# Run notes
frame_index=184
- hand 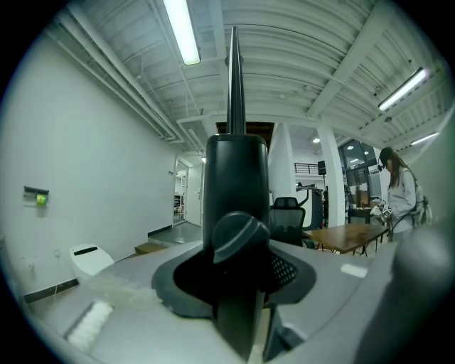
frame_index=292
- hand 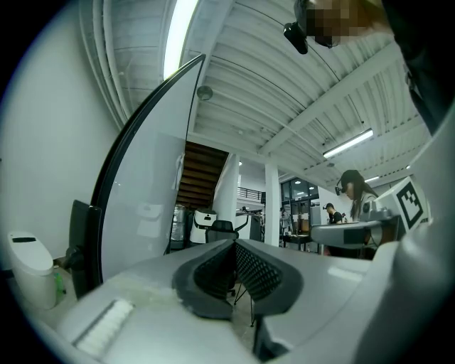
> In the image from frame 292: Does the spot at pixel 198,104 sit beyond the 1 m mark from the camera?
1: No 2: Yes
2
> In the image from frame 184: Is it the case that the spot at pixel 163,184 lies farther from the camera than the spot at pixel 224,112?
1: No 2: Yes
2
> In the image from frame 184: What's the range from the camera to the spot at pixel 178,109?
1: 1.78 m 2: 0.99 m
1
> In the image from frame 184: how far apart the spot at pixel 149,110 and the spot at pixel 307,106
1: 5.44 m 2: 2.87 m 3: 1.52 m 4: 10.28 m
2
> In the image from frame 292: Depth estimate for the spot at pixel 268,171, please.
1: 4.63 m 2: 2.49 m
2
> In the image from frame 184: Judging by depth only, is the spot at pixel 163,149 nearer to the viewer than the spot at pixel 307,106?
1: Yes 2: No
2
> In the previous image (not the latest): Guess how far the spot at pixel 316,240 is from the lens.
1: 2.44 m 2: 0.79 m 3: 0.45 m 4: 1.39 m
2
